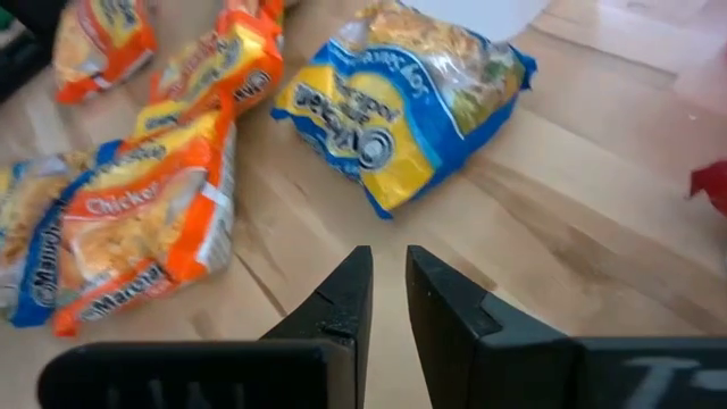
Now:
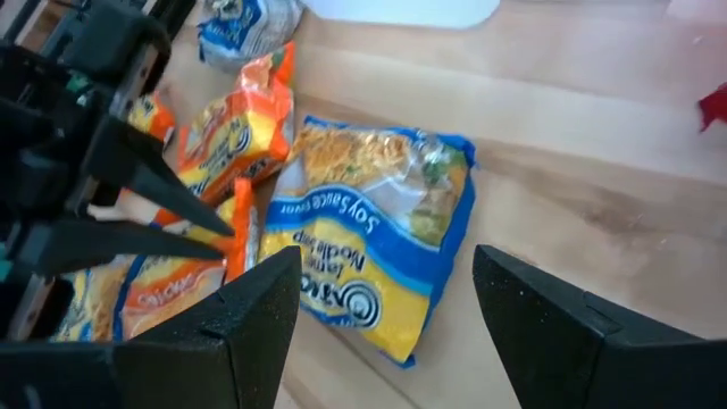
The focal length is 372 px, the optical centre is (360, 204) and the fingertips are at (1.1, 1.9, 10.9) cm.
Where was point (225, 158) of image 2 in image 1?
[209, 83]
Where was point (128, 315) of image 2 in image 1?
[70, 223]
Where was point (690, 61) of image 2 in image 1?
[683, 137]
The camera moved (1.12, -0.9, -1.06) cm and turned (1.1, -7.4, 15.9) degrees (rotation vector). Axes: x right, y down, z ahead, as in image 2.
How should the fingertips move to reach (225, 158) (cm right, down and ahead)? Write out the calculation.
In image 1: (209, 83)
Lens distortion: small, but there's too little parallax to triangulate reliably
Depth by eye: about 26.3 cm
Right of the camera = (x - centre x) * depth / focal length = (225 - 360) * 26.3 / 372 = -9.5 cm
Down from the camera = (y - centre y) * depth / focal length = (158 - 204) * 26.3 / 372 = -3.3 cm
From the fingertips = (right, down, depth) - fingertips = (-9.5, -3.3, 26.3) - (1.1, 1.9, 10.9) = (-10.6, -5.2, 15.4) cm
Between the fingers? no
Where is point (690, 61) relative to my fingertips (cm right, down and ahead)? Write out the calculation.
In image 1: (683, 137)
Lens distortion: small
Without the rotation = (683, 137) rotated by (-1.1, 7.4, -15.9) degrees = (740, 32)
Shift in x = 740 - 690 = 50 px
Pixels from centre = 740 - 360 = 380 px
Depth = (focal length * move right - pixels from centre * move ahead) / shift = (372 * 1.12 - 380 * (-1.06)) / 50 = (416.64 - (-402.8)) / 50 = 819.44 / 50 = 16.4 cm
Right of the camera: about 14.7 cm
Down from the camera: about -6.4 cm
From the fingertips = (right, down, depth) - fingertips = (14.7, -6.4, 16.4) - (1.1, 1.9, 10.9) = (13.6, -8.3, 5.5) cm
Between the fingers? no
